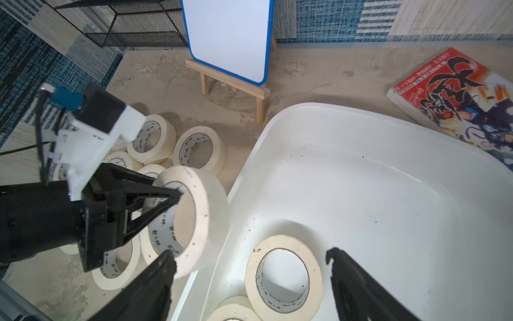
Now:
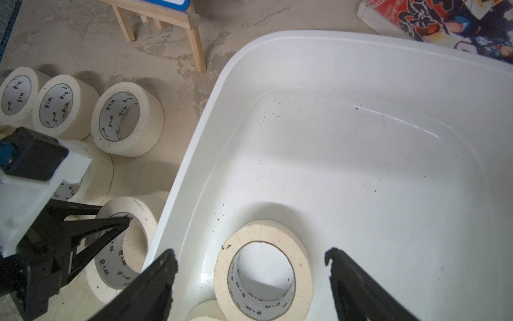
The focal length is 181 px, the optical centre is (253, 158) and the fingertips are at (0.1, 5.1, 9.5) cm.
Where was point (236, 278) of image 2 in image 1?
[260, 278]
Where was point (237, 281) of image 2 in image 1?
[261, 282]
